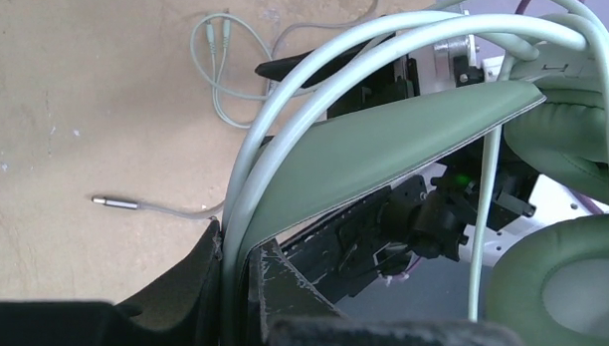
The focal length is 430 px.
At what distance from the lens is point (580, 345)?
6.89 inches

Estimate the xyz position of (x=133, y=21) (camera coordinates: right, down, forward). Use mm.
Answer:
(-184, -163, 440)

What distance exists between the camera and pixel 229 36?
511 millimetres

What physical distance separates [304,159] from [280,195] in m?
0.014

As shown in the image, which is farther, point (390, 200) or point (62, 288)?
point (390, 200)

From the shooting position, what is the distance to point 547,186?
412 millimetres

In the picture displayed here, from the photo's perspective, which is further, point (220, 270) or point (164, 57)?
point (164, 57)

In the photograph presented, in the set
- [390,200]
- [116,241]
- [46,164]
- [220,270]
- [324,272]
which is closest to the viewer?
[220,270]

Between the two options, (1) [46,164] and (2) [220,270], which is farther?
(1) [46,164]

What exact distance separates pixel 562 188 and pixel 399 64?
0.202m

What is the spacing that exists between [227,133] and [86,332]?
1.619 ft

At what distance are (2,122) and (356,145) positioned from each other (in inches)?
15.20

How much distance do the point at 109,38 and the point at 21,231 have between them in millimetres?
212

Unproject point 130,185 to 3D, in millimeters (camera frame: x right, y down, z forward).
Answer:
(-189, 14, 451)

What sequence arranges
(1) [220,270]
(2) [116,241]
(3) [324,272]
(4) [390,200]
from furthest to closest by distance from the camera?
(4) [390,200] > (3) [324,272] > (2) [116,241] > (1) [220,270]

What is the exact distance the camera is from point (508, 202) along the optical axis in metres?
0.400

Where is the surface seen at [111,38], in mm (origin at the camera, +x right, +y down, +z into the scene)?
(-203, -141, 427)

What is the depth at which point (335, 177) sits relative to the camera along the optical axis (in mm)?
124

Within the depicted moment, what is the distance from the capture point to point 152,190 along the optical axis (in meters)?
0.467

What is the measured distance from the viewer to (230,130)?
0.522 m

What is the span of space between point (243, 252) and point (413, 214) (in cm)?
53.0

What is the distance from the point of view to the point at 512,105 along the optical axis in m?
0.134

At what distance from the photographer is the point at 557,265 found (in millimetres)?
189
